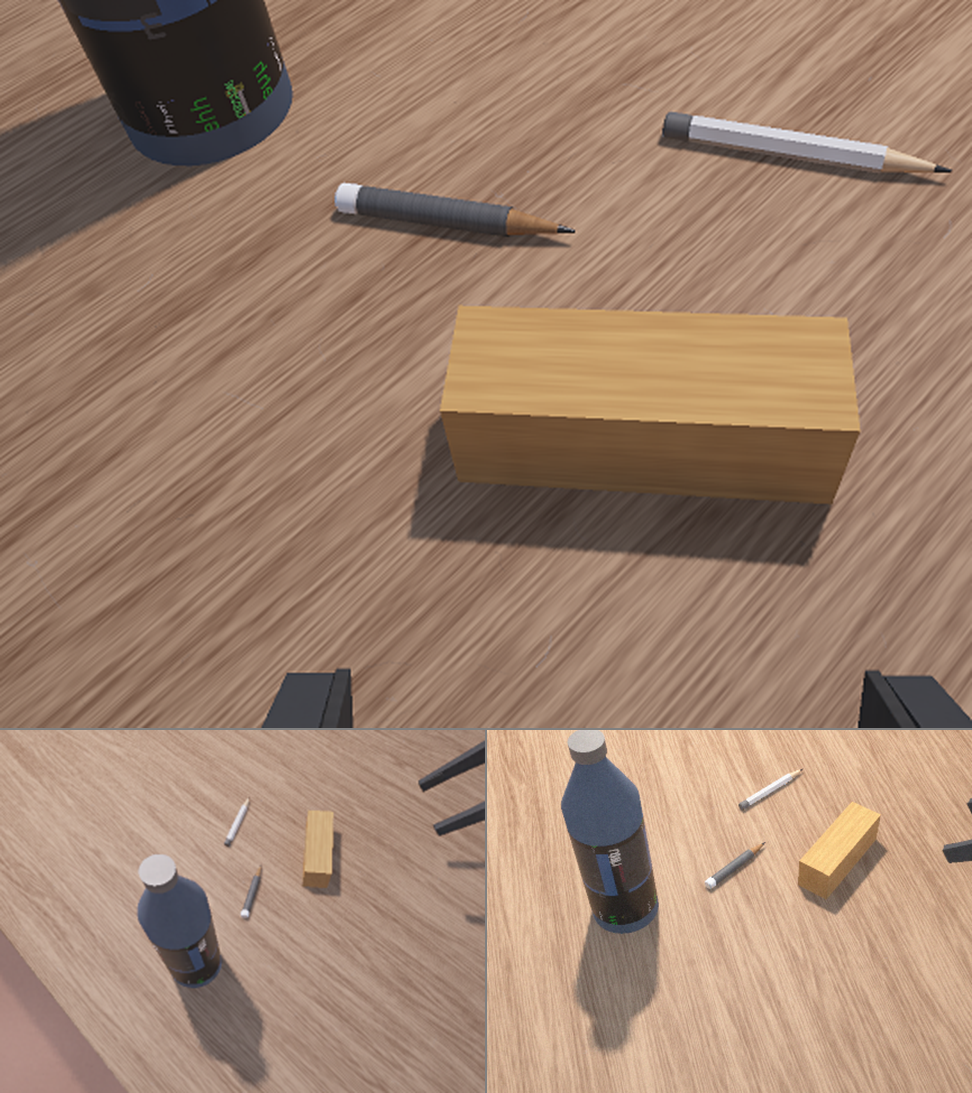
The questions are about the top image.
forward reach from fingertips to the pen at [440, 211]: 0.23 meters.
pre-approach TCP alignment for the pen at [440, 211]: Left by 0.03 meters, up by 0.03 meters.
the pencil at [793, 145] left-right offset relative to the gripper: Right by 0.09 meters.
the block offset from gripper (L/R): Right by 0.03 meters.
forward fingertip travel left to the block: 0.13 meters.
